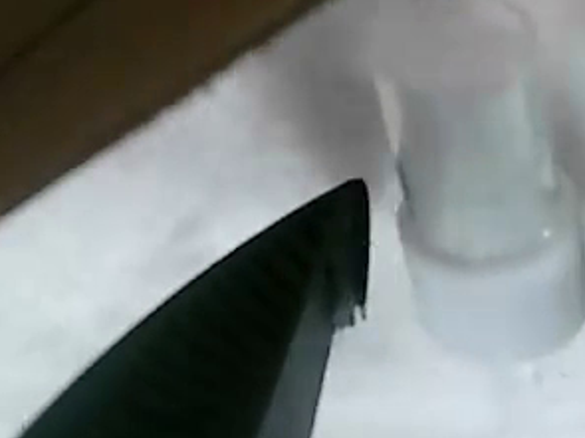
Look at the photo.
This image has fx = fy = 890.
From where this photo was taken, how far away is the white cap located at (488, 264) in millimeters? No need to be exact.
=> 107
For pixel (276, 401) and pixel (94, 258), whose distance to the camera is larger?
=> pixel (94, 258)
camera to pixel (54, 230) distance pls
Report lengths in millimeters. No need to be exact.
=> 142
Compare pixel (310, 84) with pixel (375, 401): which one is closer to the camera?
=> pixel (310, 84)
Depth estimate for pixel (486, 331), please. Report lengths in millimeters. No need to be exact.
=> 113
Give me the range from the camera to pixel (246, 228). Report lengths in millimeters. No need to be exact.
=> 133
